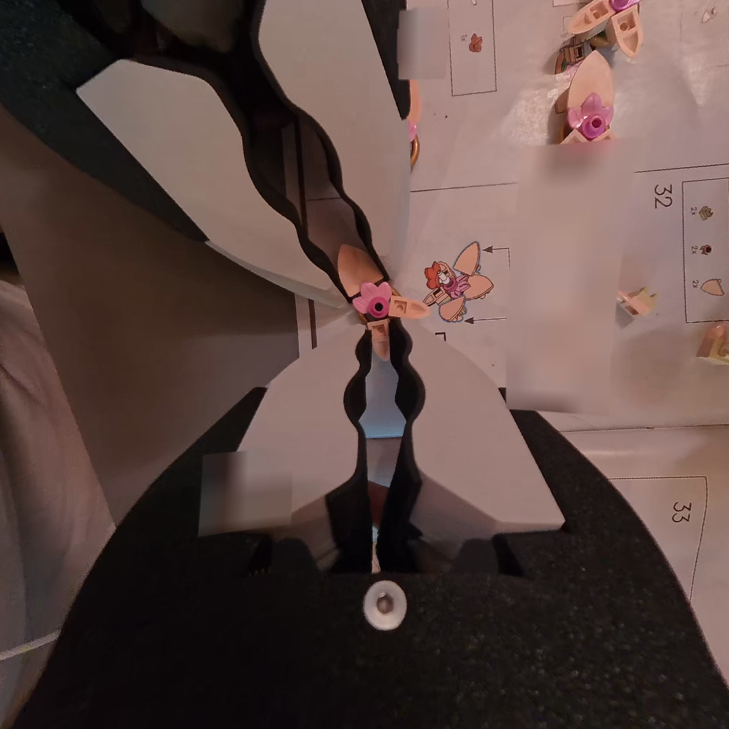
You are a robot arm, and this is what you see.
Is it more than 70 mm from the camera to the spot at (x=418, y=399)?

yes

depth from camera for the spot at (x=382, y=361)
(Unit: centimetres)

Somewhere near 15.1 cm.

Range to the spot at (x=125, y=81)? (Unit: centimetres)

Roughly 8.3 cm.

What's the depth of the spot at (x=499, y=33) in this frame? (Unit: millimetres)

About 133 mm from the camera.

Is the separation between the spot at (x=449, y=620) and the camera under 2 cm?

no

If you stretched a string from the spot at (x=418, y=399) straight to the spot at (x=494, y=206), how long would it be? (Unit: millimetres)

About 95 mm, straight-line.

